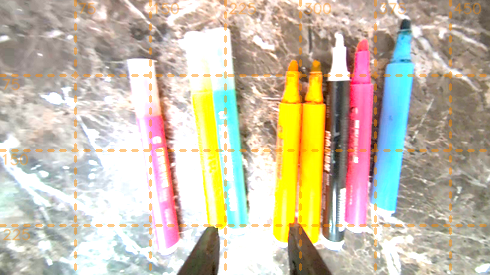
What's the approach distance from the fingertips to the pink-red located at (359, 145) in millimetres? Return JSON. {"answer_mm": 51}
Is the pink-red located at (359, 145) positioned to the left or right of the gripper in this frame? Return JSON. {"answer": "right"}
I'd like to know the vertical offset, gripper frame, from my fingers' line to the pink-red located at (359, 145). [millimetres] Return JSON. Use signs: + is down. {"down_mm": -15}
